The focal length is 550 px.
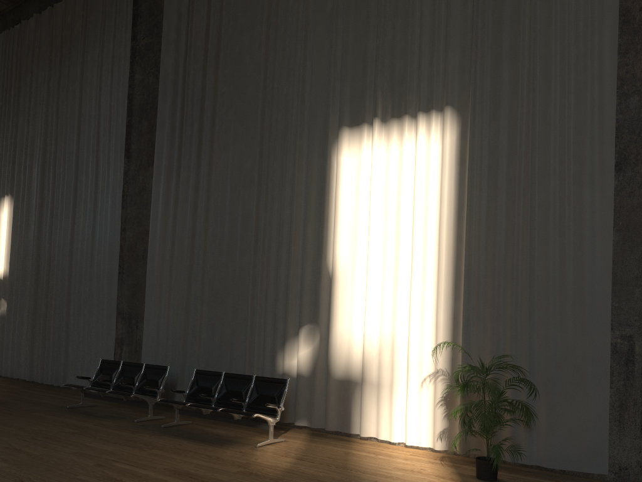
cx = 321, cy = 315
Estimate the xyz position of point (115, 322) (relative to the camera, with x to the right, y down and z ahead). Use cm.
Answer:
(-403, 14, 1081)

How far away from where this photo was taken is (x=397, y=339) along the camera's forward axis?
23.9 ft

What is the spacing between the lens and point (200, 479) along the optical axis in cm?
532

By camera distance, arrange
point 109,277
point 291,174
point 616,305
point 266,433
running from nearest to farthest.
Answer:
point 616,305, point 266,433, point 291,174, point 109,277

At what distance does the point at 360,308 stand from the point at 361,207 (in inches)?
55.8

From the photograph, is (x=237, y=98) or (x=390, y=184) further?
(x=237, y=98)

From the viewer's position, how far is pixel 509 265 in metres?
6.53

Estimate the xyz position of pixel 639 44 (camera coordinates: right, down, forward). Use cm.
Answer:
(350, -297, 604)

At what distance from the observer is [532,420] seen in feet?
20.8

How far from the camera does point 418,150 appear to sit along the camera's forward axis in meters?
7.27

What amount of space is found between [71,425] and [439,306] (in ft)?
17.5

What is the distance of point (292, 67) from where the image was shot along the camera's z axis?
8.54 metres

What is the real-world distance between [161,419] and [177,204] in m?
3.85

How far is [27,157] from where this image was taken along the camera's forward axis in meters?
13.0

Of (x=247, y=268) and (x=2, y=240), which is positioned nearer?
(x=247, y=268)

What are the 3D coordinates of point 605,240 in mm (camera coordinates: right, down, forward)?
(3107, -816, 6007)

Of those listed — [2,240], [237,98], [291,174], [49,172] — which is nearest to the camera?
[291,174]

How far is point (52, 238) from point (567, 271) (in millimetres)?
10574

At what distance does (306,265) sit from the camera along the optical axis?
8.18m

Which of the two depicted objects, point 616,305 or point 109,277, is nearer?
point 616,305

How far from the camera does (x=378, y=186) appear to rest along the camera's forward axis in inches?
300

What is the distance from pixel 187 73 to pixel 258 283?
426 centimetres

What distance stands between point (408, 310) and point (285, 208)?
2.60m
